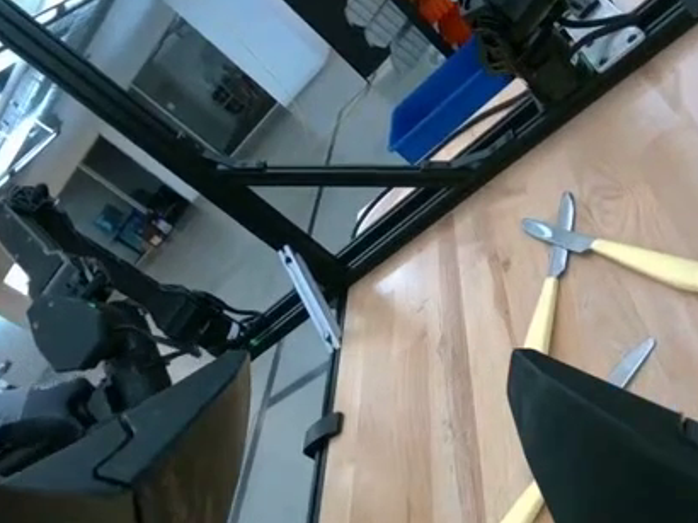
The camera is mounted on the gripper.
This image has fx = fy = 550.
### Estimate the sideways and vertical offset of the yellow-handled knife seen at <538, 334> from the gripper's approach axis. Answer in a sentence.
In the gripper's own frame, pointing the fingers straight at the yellow-handled knife seen at <538, 334> calls for a shift of 15.7 centimeters right and 13.6 centimeters down.

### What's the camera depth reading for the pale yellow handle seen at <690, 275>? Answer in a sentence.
From the viewpoint of this photo, the pale yellow handle seen at <690, 275> is 35.6 centimeters away.

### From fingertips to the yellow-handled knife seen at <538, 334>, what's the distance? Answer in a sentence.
Distance from the claw tips to the yellow-handled knife seen at <538, 334> is estimated at 35.7 centimeters.

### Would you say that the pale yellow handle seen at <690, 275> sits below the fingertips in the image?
No.

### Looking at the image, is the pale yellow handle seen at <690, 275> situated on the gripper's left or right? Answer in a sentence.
Compared with the jaws, the pale yellow handle seen at <690, 275> is off to the right.

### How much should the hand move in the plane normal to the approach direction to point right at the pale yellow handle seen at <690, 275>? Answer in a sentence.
The alignment correction needed for the pale yellow handle seen at <690, 275> in the end effector's frame is 22.8 centimeters right and 6.7 centimeters down.

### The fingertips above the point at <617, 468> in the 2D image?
Yes.

